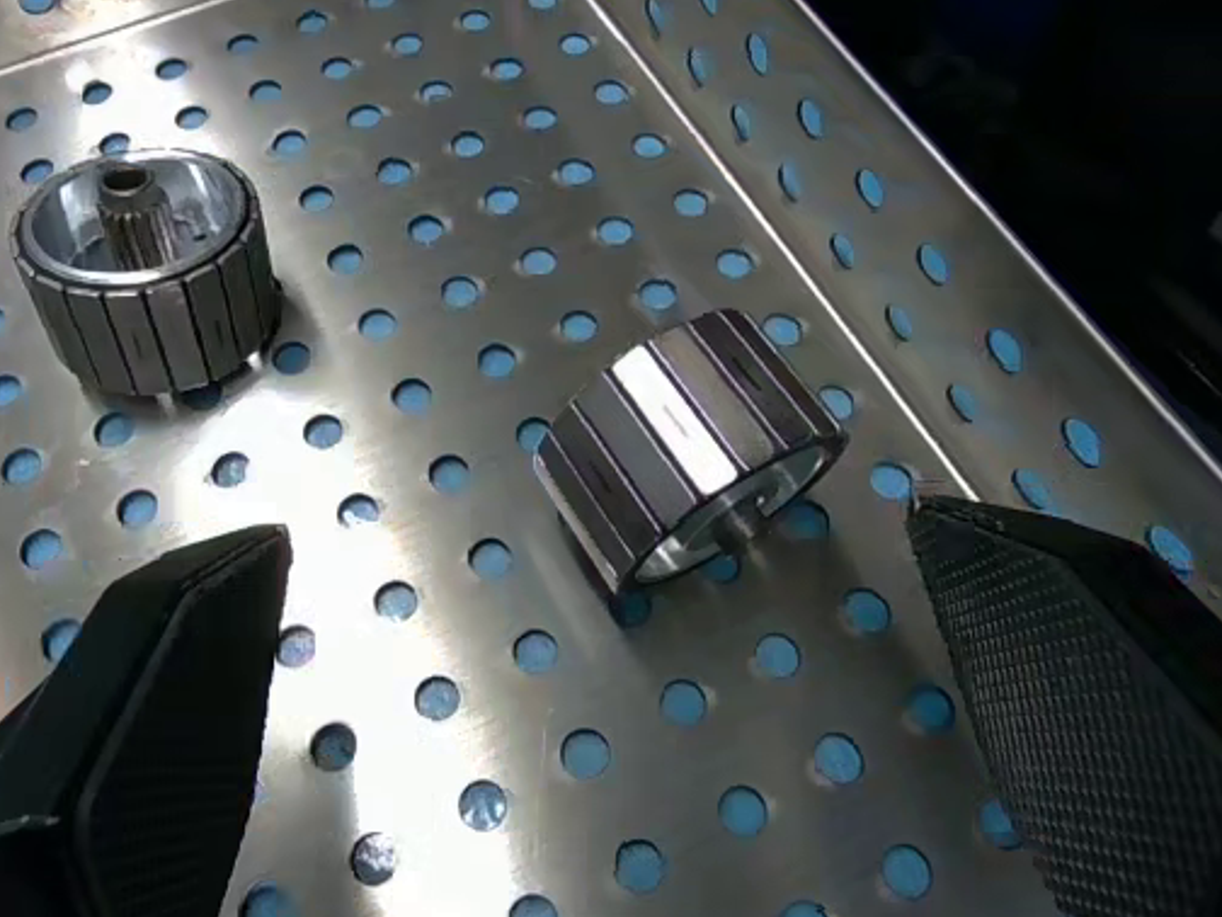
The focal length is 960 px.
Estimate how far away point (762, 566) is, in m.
0.145
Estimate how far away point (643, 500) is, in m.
0.122
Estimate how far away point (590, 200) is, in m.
0.180
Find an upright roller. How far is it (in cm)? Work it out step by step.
Location: (144, 275)
Edge pixels: (119, 159), (179, 397)
Size in the image = √((179 − 119)² + (397 − 159)²) = 245 px
True size ≈ 3.8 cm
Depth = focal length × true size / size in the image = 960 × 3.8 / 245 = 14.9 cm
